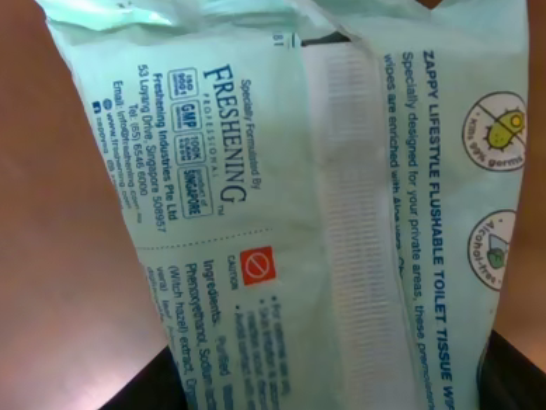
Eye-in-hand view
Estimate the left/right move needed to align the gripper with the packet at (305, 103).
0.3 centimetres to the left
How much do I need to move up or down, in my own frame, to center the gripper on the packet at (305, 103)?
5.3 centimetres up
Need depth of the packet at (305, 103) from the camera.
about 7.0 centimetres
